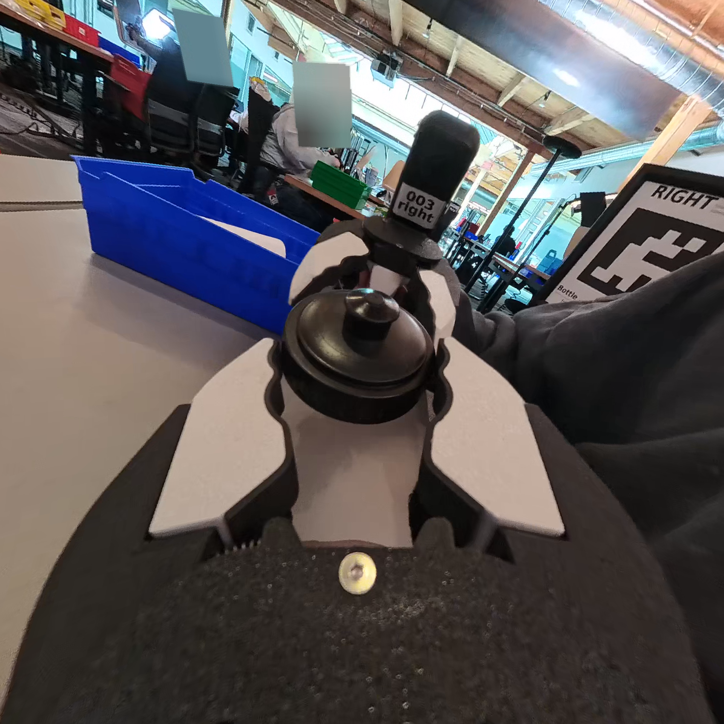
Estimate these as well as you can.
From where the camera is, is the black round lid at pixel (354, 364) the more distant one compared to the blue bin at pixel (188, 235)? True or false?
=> False.
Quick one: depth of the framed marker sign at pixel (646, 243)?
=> 54.9 centimetres.
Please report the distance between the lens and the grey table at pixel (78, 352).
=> 25.3 centimetres.
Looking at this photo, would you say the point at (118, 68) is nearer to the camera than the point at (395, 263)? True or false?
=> False.
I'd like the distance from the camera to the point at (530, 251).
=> 242.3 centimetres.
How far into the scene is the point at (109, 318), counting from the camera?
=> 29.8 centimetres.
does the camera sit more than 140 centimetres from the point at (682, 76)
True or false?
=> True.
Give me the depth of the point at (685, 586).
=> 18.6 centimetres.
